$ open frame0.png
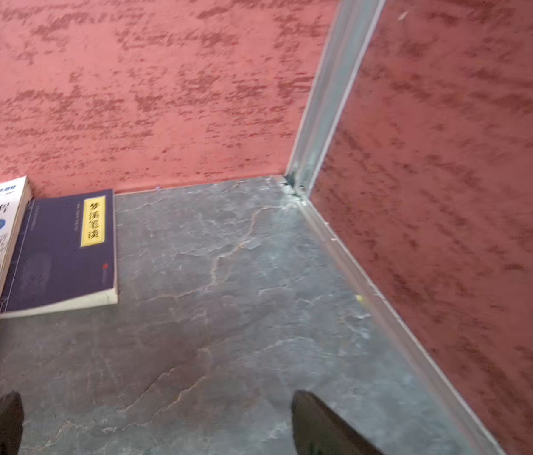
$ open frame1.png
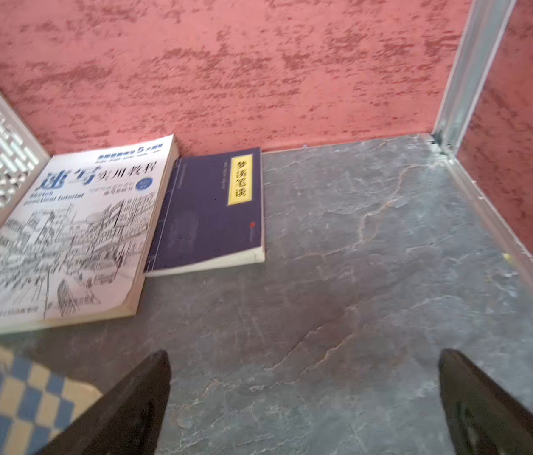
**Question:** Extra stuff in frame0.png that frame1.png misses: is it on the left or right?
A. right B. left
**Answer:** A

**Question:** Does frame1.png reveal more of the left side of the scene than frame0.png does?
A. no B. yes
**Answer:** B

